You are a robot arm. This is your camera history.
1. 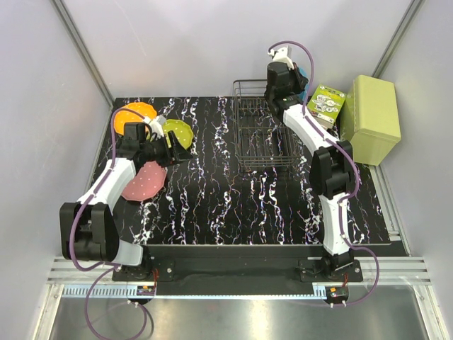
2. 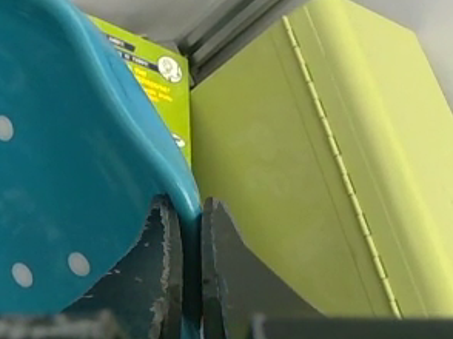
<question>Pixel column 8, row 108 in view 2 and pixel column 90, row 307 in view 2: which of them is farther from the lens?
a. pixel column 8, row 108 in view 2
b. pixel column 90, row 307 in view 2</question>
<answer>a.</answer>
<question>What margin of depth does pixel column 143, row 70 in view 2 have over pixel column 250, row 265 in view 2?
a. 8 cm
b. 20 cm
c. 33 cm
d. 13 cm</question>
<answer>c.</answer>
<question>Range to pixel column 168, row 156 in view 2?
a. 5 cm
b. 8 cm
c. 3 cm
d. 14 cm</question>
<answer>d.</answer>
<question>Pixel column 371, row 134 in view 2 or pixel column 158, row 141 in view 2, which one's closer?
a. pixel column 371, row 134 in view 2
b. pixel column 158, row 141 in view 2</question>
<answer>b.</answer>
